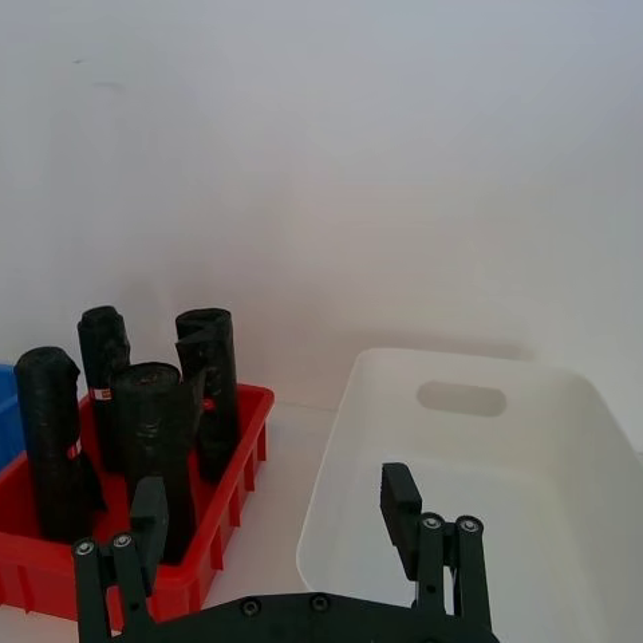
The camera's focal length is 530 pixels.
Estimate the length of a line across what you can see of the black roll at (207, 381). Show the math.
Physical span ~ 16.0 cm
Edge pixels: (202, 310), (215, 482)
Span in pixels = sqrt((215 - 202)**2 + (482 - 310)**2) = 172 px
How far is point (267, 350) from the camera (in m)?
0.615
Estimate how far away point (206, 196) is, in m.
0.563
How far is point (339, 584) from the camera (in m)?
0.385
